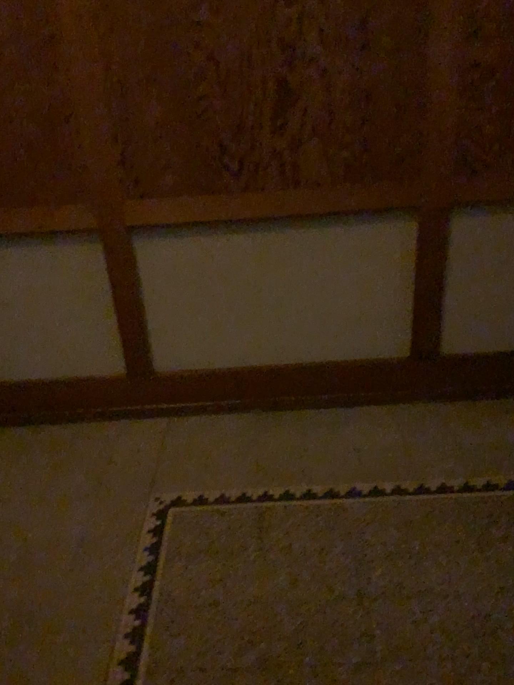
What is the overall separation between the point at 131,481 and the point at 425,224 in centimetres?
153

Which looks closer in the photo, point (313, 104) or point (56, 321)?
point (313, 104)

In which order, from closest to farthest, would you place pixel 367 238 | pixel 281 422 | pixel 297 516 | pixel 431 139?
pixel 297 516 → pixel 431 139 → pixel 367 238 → pixel 281 422

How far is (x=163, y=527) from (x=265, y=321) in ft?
3.09

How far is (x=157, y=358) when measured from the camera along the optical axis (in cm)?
253

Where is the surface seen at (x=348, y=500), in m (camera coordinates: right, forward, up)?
(0.33, 2.04, -0.59)

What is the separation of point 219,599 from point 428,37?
1.96 meters

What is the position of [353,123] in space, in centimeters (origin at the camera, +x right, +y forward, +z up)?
(36, 209, 78)

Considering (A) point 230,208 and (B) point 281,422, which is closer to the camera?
(A) point 230,208

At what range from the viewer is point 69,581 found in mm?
1788

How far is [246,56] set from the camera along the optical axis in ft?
6.54

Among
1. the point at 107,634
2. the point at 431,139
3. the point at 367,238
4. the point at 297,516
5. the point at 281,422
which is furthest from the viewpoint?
the point at 281,422

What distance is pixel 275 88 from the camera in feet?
6.68

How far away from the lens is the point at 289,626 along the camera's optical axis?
1.59 m

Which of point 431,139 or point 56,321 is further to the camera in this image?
point 56,321

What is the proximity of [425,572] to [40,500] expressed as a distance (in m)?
1.40

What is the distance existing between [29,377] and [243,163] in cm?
135

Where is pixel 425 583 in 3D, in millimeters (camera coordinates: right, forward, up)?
(504, 1694, -738)

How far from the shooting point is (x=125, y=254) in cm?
230

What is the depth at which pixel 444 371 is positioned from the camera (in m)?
2.54

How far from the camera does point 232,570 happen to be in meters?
1.78

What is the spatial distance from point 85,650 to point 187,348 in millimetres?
1254

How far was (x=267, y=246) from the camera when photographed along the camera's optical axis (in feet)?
7.59
